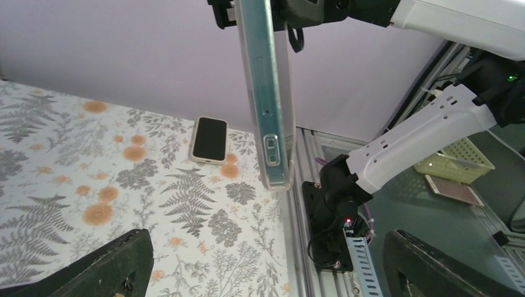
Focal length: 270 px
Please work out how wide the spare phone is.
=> 78 millimetres
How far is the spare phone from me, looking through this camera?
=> 616 millimetres
